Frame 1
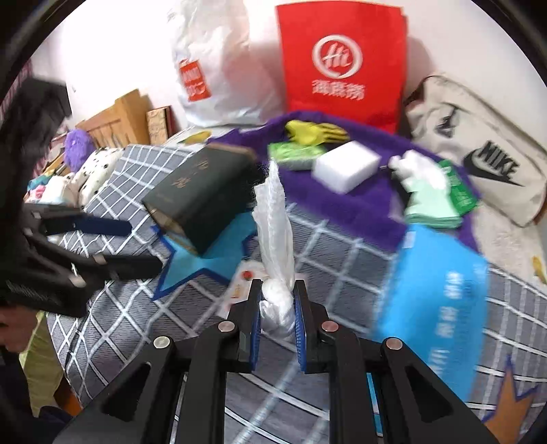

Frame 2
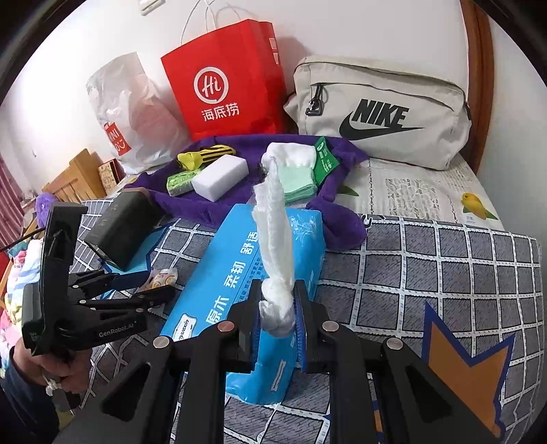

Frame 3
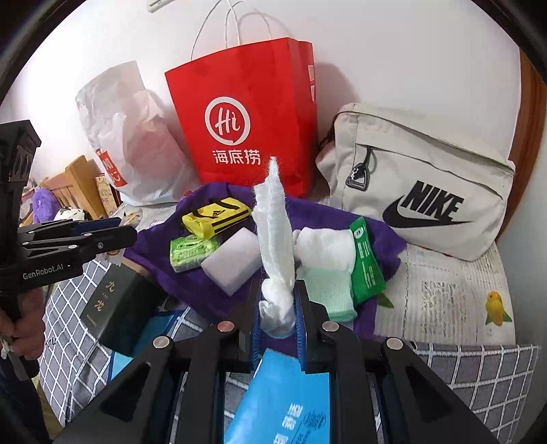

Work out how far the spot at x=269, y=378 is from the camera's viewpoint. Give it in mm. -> 139 mm
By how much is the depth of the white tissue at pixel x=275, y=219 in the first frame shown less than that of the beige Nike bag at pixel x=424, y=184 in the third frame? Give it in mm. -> 108 mm
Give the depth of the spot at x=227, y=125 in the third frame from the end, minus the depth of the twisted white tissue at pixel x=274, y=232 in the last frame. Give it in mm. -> 320 mm
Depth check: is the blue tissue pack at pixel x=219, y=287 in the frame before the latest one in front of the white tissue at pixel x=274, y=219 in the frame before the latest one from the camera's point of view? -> nope
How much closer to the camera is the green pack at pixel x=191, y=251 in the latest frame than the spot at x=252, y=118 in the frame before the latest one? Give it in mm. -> 96 mm
